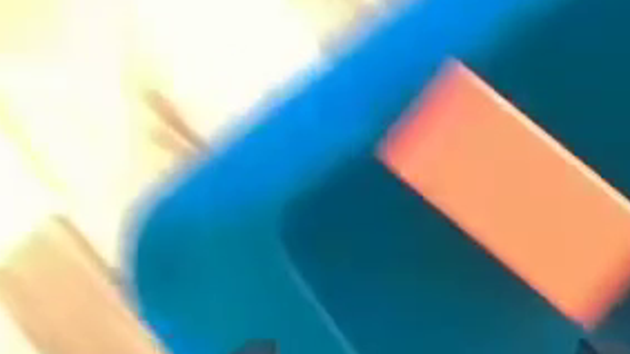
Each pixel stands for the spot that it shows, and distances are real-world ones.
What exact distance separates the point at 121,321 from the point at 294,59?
9.9 centimetres

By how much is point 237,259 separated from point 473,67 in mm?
83

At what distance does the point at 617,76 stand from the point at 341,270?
0.092m

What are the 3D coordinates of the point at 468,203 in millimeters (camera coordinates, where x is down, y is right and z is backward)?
(6, 37, -170)

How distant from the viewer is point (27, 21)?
23.1cm

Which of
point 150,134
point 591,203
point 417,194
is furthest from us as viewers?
point 150,134

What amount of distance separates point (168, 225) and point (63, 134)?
0.267 ft

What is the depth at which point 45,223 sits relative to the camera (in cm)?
23.4

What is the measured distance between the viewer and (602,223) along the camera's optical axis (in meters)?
0.163

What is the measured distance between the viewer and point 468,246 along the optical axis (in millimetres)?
201

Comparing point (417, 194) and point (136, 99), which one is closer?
point (417, 194)

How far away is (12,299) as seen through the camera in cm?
23.9

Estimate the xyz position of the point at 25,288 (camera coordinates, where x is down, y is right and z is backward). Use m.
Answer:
(0.036, -0.093, -0.238)

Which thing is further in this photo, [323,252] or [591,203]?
[323,252]

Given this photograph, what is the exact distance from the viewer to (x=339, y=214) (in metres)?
0.208

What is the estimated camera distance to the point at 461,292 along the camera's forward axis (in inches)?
7.98

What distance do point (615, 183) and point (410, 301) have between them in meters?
0.065

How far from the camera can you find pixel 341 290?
0.211m

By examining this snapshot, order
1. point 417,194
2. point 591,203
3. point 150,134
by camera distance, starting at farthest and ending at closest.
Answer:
point 150,134
point 417,194
point 591,203

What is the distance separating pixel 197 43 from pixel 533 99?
9.8 cm

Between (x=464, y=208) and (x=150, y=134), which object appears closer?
(x=464, y=208)

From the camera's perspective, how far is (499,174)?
168mm

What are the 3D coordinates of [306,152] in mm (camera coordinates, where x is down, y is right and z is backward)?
(-6, -2, -198)
